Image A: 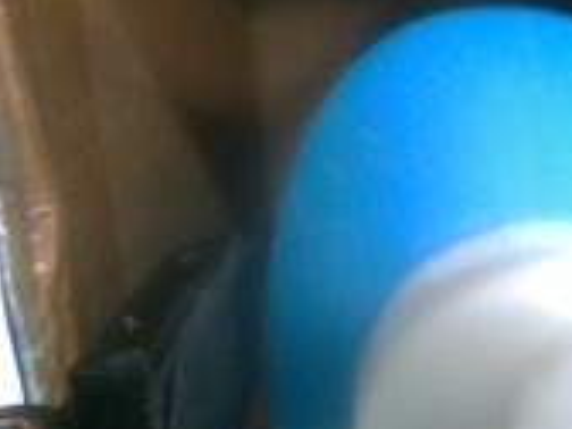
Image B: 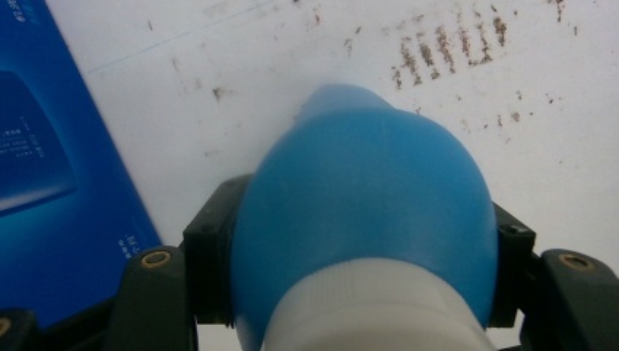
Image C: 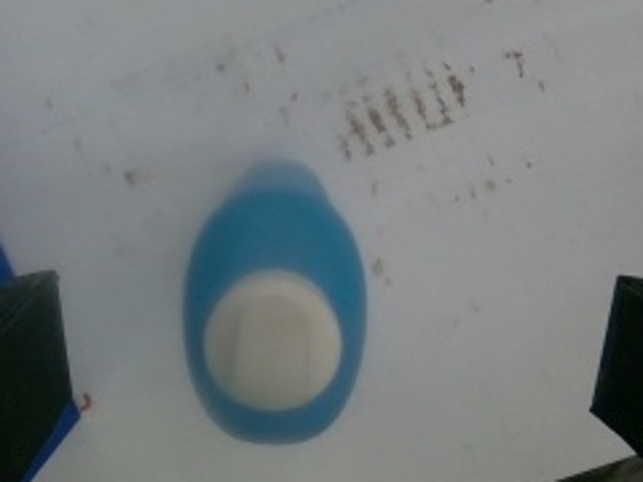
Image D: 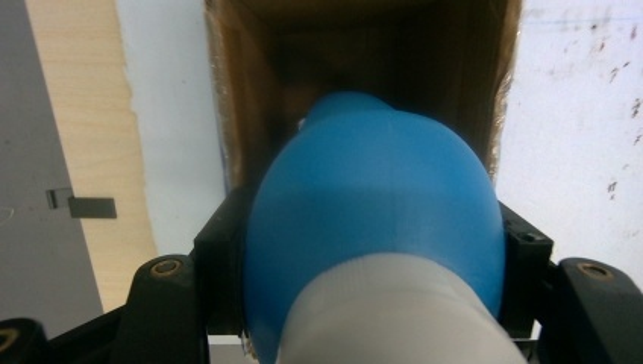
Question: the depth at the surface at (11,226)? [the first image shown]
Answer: around 87 millimetres

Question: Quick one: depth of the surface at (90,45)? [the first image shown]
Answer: around 106 millimetres

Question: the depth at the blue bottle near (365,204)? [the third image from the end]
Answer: around 65 millimetres

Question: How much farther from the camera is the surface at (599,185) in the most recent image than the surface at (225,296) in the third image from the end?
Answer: 213 millimetres

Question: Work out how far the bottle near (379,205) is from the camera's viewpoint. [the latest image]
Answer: around 66 millimetres

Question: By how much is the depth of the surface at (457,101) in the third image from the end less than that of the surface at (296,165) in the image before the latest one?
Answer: 112 millimetres

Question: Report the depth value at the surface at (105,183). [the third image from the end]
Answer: around 204 millimetres

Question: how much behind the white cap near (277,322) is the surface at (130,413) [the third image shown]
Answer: around 199 millimetres

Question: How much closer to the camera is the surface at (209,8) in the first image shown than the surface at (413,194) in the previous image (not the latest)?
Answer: 144 millimetres

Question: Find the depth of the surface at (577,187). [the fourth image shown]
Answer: around 290 millimetres

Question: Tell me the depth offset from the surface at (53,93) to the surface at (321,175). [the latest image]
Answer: around -218 millimetres

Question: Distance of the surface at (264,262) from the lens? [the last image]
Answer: around 72 millimetres

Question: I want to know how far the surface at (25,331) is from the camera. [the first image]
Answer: around 76 millimetres

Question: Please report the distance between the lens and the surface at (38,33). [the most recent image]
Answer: around 272 millimetres

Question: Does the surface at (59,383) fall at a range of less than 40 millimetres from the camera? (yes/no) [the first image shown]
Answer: no

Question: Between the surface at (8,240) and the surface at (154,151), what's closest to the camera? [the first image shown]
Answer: the surface at (8,240)

